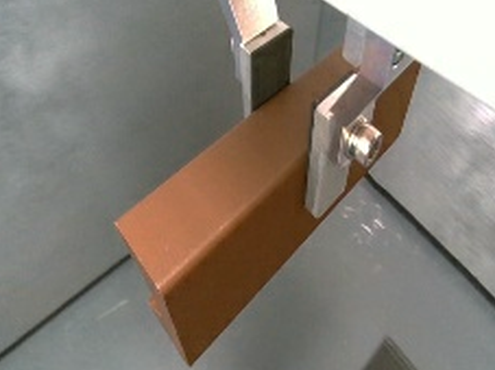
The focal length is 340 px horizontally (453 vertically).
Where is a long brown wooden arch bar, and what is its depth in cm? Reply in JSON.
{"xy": [210, 238], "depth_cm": 11.5}
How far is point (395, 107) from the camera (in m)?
0.191
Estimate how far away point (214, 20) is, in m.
0.355
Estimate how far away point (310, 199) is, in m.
0.144
